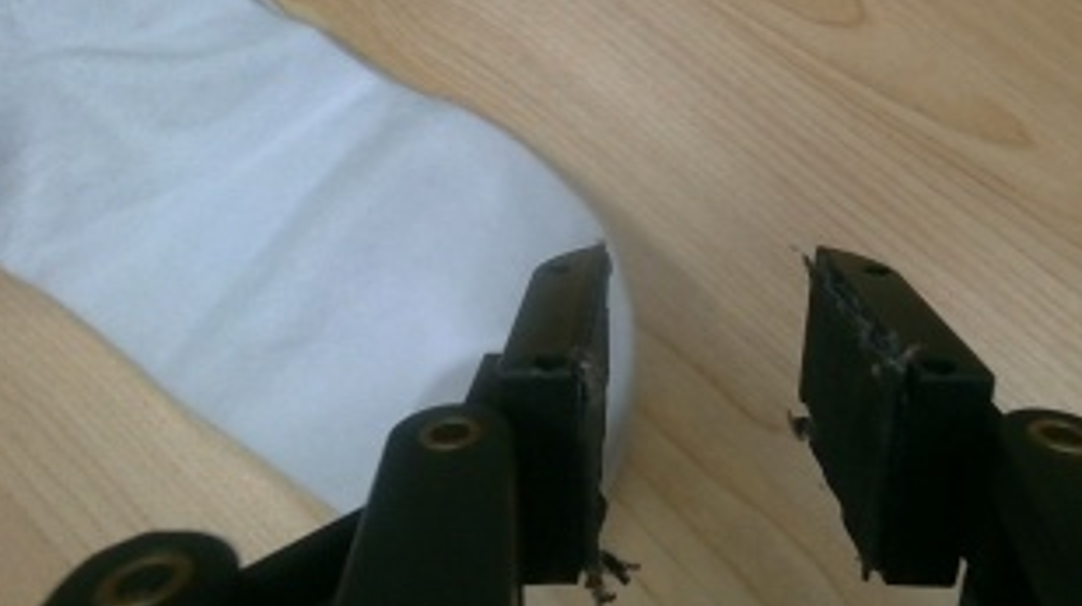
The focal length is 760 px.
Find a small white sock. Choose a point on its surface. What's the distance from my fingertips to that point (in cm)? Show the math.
Where the fingertips would meet: pixel (692, 324), depth ≈ 11.2 cm
Small white sock: pixel (292, 225), depth ≈ 17.0 cm
Ahead = object depth - fingertip depth = 17.0 - 11.2 = 5.8 cm
Right of the fingertips ≈ -8.5 cm
Down from the fingertips ≈ -1.8 cm
Straight-line distance = √(ahead² + right² + down²) = √(5.8² + (-8.5)² + (-1.8)²) = 10.4 cm
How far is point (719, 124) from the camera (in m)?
0.184
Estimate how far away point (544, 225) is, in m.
0.174
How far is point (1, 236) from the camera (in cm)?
16.9
